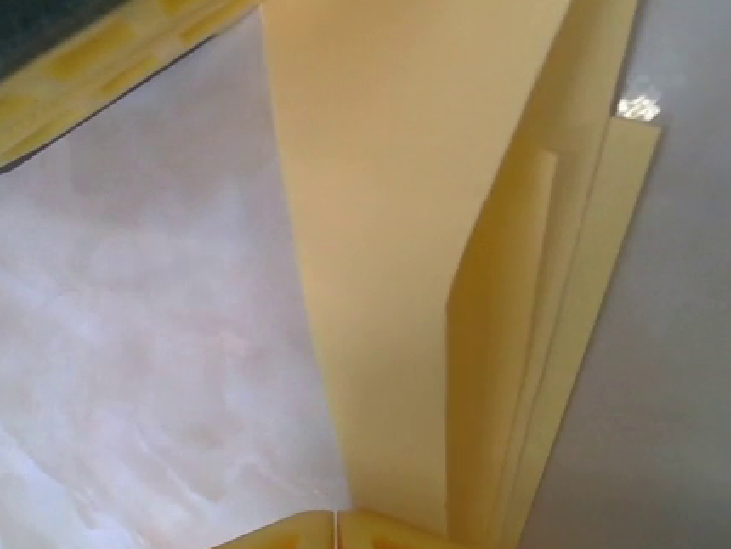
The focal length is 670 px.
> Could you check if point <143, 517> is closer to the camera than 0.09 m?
no
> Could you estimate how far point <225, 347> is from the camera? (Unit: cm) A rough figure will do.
around 10 cm
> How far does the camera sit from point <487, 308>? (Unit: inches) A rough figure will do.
around 3 in
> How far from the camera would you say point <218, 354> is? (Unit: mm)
around 101 mm
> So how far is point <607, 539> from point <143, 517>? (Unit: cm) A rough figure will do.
around 8 cm
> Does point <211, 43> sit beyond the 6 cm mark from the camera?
yes
